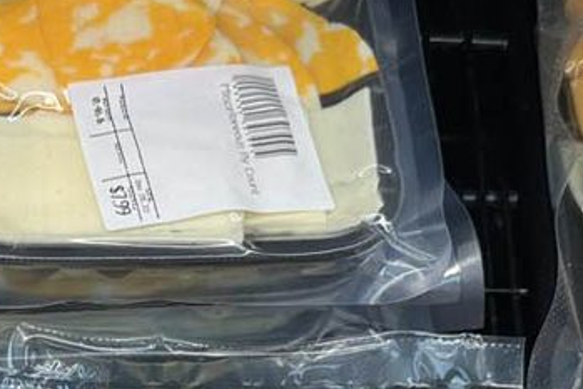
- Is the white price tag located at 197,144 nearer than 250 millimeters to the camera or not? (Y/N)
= N.
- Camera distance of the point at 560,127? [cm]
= 63.8
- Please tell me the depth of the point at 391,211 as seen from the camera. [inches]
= 24.3
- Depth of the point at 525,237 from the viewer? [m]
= 0.663
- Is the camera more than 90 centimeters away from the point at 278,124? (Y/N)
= N.
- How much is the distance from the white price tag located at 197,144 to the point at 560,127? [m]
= 0.104
